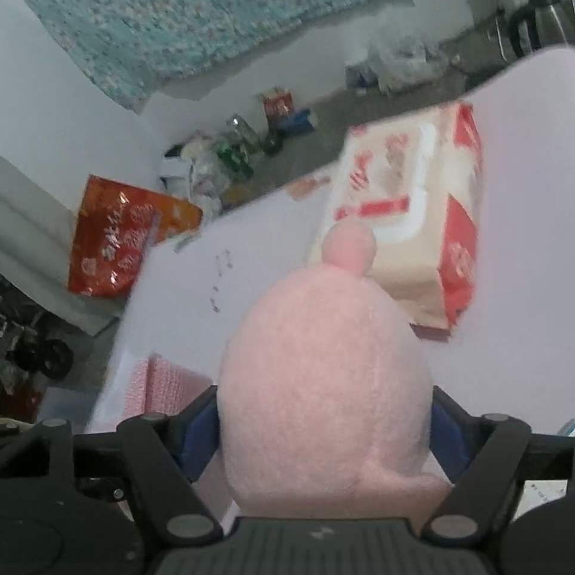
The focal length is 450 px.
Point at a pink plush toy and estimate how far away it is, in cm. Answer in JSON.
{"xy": [325, 393], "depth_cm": 10.6}
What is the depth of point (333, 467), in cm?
10.4
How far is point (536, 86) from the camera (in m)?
0.30
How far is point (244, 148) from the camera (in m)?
1.55
